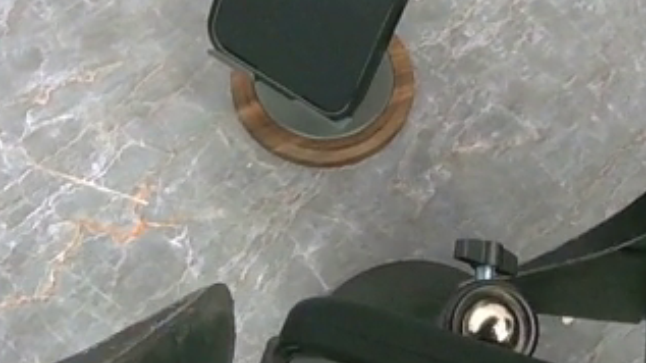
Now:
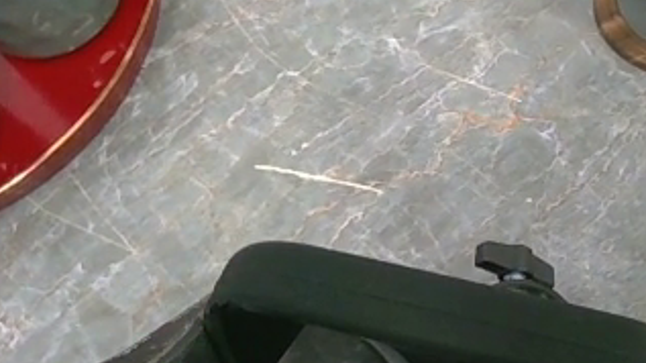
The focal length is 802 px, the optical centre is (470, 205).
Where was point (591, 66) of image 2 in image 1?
[228, 158]
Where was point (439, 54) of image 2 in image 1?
[50, 150]
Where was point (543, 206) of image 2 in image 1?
hidden
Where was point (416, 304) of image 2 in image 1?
moved
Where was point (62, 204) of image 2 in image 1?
out of view
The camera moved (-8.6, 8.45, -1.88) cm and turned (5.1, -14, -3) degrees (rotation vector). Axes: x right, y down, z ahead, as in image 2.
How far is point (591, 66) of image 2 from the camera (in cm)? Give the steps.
Match in image 1: (228, 158)
Lens distortion: small
With the camera's turn undone = (228, 158) rotated by (-5.1, 14, 3) degrees = (432, 223)
Parallax in x = 432 - 591 = -159 px
Pixels from centre = 432 - 470 = -38 px
Depth = (focal length · move right - pixels from centre · move ahead) / parallax = (802 · (-8.6) - (-38) · (-1.88)) / (-159) = (-6897.2 - 71.44) / (-159) = -6968.64 / (-159) = 43.8 cm
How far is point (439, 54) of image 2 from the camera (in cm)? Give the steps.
Match in image 1: (50, 150)
Lens distortion: small
With the camera's turn undone = (50, 150) rotated by (-5.1, 14, 3) degrees = (277, 208)
Parallax in x = 277 - 439 = -162 px
Pixels from centre = 277 - 470 = -193 px
Depth = (focal length · move right - pixels from centre · move ahead) / parallax = (802 · (-8.6) - (-193) · (-1.88)) / (-162) = (-6897.2 - 362.84) / (-162) = -7260.04 / (-162) = 44.8 cm
